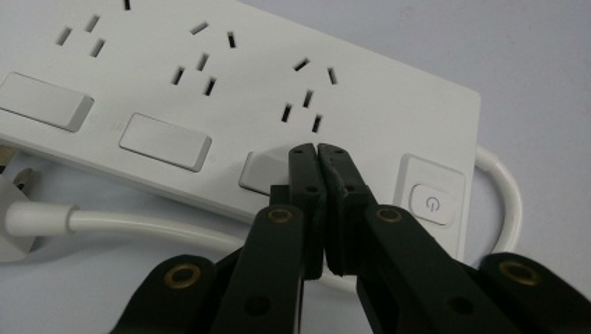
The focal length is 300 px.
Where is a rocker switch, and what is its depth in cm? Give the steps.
Position in the image: (265, 170)
Endpoints: (262, 193), (265, 152)
Size in pixels = sqrt((265 - 262)^2 + (193 - 152)^2) = 41 px
True size: about 1.6 cm
Depth = focal length * true size / size in pixels = 300 * 1.6 / 41 = 11.7 cm
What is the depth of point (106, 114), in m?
0.107
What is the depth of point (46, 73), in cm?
10.8
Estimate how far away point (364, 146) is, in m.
0.120
